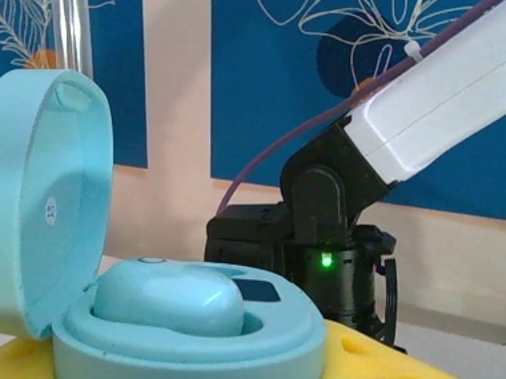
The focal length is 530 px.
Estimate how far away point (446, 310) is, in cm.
68.4
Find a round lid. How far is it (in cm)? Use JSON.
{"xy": [16, 169], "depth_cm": 7.6}
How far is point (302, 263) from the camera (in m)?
0.38
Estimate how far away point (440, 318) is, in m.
0.69
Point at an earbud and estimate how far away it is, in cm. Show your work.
Position in the image: (181, 297)
Opposite edges: (97, 283), (243, 308)
Span in the image = sqrt((243 - 97)^2 + (308 - 283)^2) = 148 px
Physical span ≈ 2.3 cm
Distance = focal length * physical span / span in the image = 530 * 2.3 / 148 = 8.2 cm
